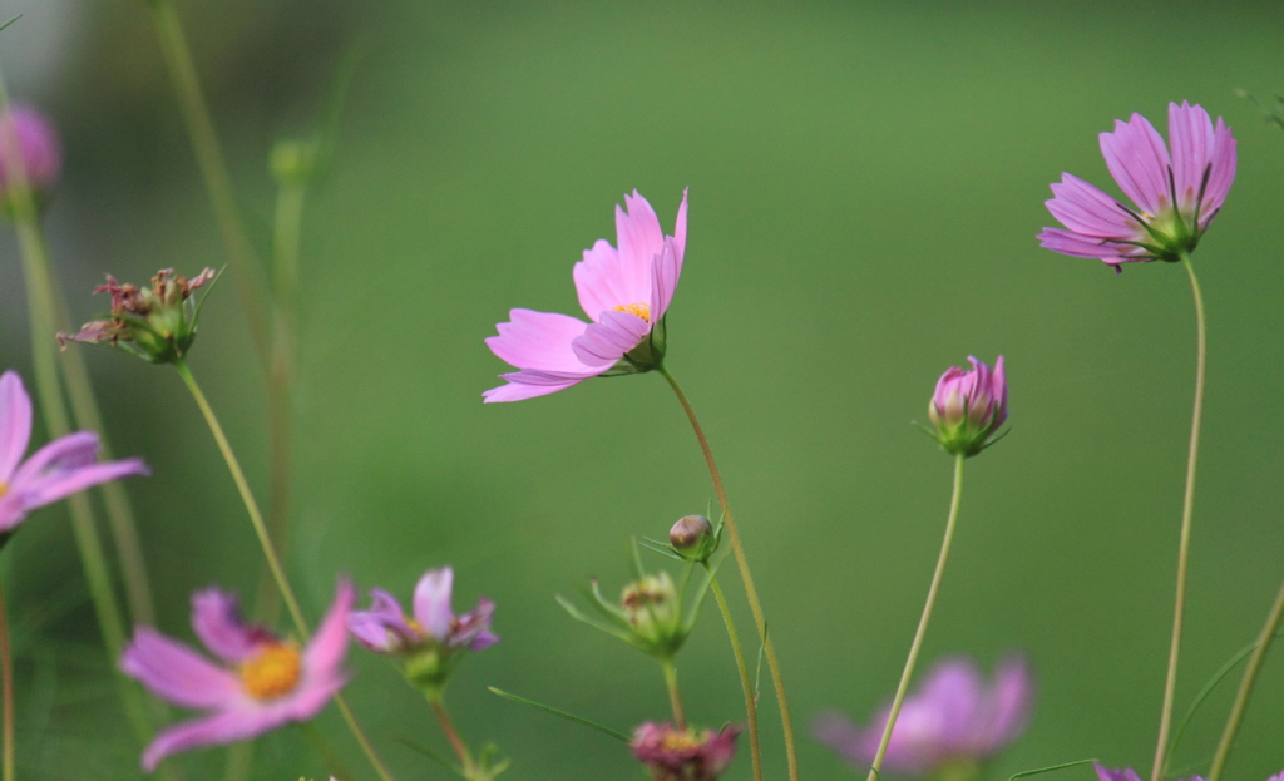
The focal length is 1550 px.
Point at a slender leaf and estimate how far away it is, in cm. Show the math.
Position in the image: (562, 715)
Endpoints: (487, 687), (630, 739)
Size in the image = √((630 - 487)² + (739 - 687)²) = 152 px
True size ≈ 3.7 cm
Distance from the camera = focal length · true size / size in the image = 1550 · 3.7 / 152 = 37.7 cm
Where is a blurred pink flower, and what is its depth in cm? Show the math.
Position in the image: (242, 673)
Endpoints: (152, 691), (346, 647)
Size in the image = √((346 - 152)² + (691 - 647)²) = 199 px
True size ≈ 4.6 cm
Distance from the camera = focal length · true size / size in the image = 1550 · 4.6 / 199 = 35.8 cm
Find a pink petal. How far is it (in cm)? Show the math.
Position in the image: (77, 480)
Endpoints: (21, 495), (146, 464)
Size in the image = √((146 - 21)² + (495 - 464)²) = 129 px
True size ≈ 2.9 cm
Distance from the camera = focal length · true size / size in the image = 1550 · 2.9 / 129 = 34.8 cm
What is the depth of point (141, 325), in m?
0.413
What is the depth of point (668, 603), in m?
0.403
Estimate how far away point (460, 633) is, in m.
0.398
